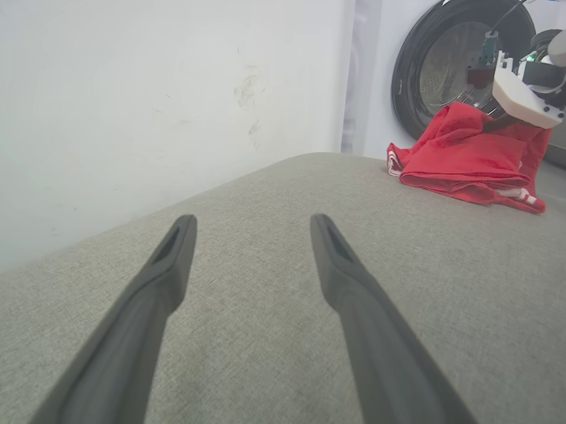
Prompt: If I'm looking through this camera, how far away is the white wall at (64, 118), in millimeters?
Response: Depth: 395 mm.

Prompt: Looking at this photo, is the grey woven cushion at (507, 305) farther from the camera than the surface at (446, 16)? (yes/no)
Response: no

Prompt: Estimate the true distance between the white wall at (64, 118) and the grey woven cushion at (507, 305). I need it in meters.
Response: Estimated: 0.552 m.

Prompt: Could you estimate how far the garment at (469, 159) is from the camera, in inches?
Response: 14.6 in or so.

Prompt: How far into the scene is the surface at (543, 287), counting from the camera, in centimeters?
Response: Estimated at 22.8 cm.

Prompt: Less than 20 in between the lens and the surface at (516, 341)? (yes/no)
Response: yes

